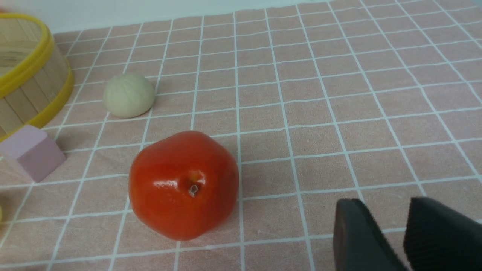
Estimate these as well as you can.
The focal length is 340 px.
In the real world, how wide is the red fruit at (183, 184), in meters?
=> approx. 0.078 meters
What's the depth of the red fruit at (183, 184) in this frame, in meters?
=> approx. 0.219 meters
